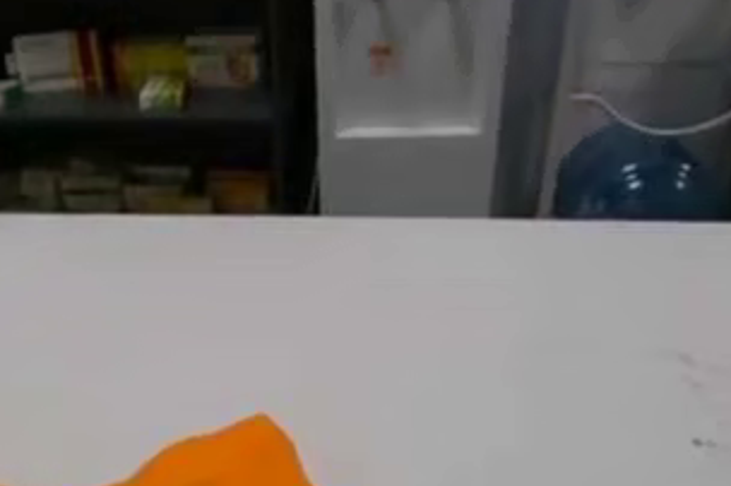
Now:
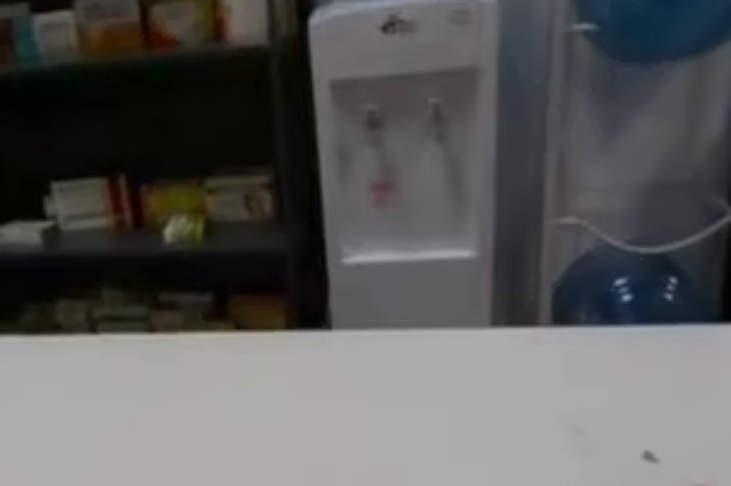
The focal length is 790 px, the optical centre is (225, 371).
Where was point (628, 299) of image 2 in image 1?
[636, 187]
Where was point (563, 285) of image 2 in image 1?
[567, 169]
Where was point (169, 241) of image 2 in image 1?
[145, 107]
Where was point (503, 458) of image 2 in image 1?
[598, 398]
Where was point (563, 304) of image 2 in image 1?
[566, 191]
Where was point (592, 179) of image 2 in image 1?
[608, 52]
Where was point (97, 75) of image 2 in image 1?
out of view
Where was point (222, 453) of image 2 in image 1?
[232, 379]
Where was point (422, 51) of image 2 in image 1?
out of view
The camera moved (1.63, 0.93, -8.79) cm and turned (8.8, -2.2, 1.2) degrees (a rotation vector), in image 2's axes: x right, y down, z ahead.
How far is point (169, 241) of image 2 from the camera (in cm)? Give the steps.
Same point in image 1: (145, 107)
Lens distortion: small
Corrected for the turn = (145, 107) rotated by (-8.8, 2.2, -1.2) degrees = (174, 238)
Shift in x = 174 − 169 = 5 px, too small to triangulate
Estimated depth ≈ 164.3 cm
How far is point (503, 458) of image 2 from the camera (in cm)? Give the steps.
Same point in image 1: (598, 398)
Lens distortion: small
Corrected for the turn = (598, 398) rotated by (-8.8, 2.2, -1.2) degrees = (644, 514)
Shift in x = 644 − 503 = 141 px
Pixels from centre = 644 − 225 = 419 px
Depth = (focal length × move right − pixels from centre × move ahead) / shift = (790 × 1.63 − 419 × (-8.79)) / 141 = (1287.7 − (-3683.01)) / 141 = 4970.71 / 141 = 35.3 cm
